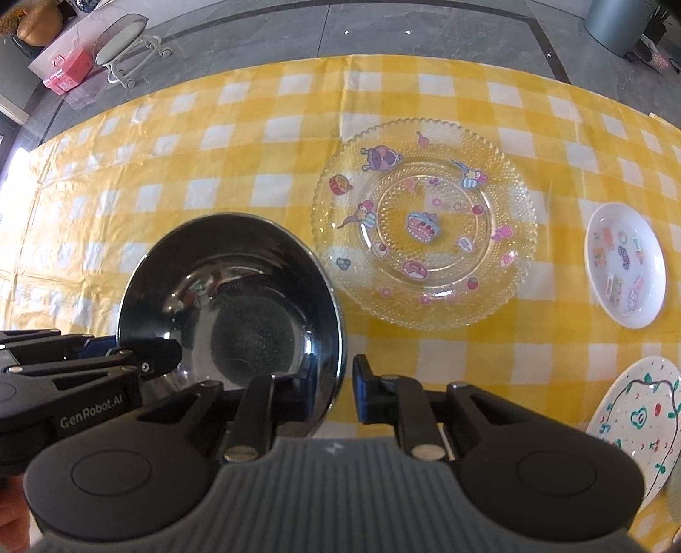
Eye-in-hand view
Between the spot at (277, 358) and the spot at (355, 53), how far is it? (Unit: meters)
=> 0.940 meters
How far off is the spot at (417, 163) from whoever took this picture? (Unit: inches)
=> 8.5 inches
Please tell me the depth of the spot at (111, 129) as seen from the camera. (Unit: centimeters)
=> 29.0 centimeters
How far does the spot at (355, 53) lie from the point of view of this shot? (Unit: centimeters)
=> 75.8 centimeters
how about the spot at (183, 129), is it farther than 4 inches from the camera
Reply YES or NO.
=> YES
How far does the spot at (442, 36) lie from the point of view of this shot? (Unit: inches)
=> 28.8 inches
